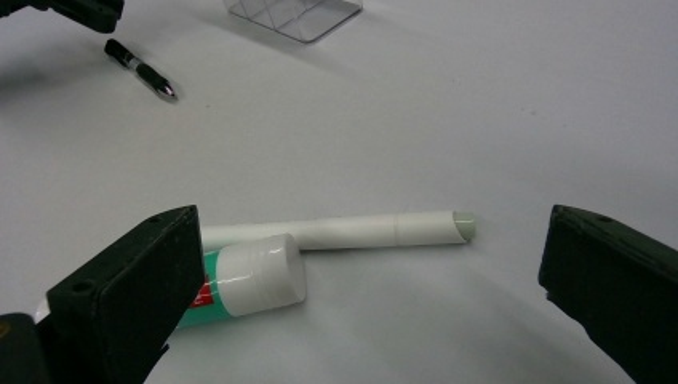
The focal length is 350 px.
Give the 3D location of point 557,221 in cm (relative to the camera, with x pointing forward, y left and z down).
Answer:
(7.9, -5.0, 0.7)

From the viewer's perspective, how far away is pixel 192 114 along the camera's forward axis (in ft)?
0.751

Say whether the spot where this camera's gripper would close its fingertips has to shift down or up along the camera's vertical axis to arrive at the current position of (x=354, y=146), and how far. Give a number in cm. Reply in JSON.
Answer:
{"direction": "up", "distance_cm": 3.0}

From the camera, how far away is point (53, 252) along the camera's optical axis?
0.179 meters

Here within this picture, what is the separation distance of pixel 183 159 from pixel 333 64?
0.112 meters

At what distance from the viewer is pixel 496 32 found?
213mm

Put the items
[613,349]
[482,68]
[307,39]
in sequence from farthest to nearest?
[307,39] → [482,68] → [613,349]

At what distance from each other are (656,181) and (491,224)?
6.5cm

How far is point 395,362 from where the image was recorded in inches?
4.48

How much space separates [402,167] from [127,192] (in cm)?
15.3

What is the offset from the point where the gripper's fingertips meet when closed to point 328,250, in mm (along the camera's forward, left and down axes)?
(33, 13, 18)

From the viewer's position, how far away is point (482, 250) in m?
0.131

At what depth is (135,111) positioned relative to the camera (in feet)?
0.812

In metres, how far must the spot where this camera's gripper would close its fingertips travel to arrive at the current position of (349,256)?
0.035

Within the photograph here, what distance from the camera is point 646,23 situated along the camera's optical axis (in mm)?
189

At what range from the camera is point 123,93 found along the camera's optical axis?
0.268 metres

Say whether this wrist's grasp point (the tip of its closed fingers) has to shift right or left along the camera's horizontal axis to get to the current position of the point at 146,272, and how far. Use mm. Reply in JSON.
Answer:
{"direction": "left", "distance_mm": 46}

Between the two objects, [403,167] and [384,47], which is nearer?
[403,167]

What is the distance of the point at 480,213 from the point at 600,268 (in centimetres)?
7.1

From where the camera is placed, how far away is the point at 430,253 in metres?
0.135

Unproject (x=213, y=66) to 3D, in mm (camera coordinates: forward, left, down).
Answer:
(263, 95, -95)

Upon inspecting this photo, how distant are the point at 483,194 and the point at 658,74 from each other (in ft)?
0.361

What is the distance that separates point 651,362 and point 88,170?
0.872 feet

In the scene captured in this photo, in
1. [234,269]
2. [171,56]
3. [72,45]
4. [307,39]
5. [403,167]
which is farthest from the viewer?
[72,45]

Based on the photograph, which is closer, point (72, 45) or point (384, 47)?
point (384, 47)

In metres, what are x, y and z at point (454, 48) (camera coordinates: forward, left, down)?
(0.211, -0.071, -0.087)

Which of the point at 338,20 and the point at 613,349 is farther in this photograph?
the point at 338,20
